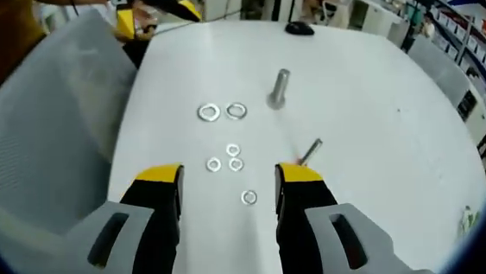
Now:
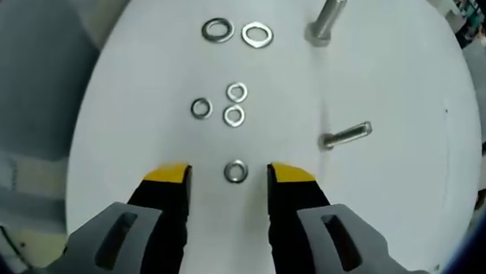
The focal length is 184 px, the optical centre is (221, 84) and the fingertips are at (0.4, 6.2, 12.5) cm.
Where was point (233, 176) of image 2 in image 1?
[245, 201]
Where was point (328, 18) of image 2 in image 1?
[280, 88]
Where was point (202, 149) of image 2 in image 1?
[220, 189]
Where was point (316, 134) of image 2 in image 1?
[293, 161]
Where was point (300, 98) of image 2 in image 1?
[275, 144]
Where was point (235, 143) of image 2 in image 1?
[241, 180]
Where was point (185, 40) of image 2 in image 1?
[185, 122]
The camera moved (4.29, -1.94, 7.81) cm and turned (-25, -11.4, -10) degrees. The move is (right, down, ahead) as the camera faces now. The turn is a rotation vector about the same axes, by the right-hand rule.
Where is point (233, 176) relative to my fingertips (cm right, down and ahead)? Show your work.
Match in image 1: (245, 201)
Lens distortion: too large to triangulate
Estimated depth ~ 13.3 cm
Right of the camera ~ 1.0 cm
Down from the camera ~ 7.3 cm
Offset = (right, down, depth) - fingertips = (1.0, 7.3, 13.3) - (0.4, 6.2, 12.5) = (0.6, 1.1, 0.8) cm
Between the fingers? maybe
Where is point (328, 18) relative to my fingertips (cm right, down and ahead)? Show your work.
Match in image 1: (280, 88)
Lens distortion: too large to triangulate
Estimated depth ~ 15.2 cm
Right of the camera ~ 10.6 cm
Down from the camera ~ -6.6 cm
Offset = (right, down, depth) - fingertips = (10.6, -6.6, 15.2) - (0.4, 6.2, 12.5) = (10.2, -12.8, 2.7) cm
Between the fingers? no
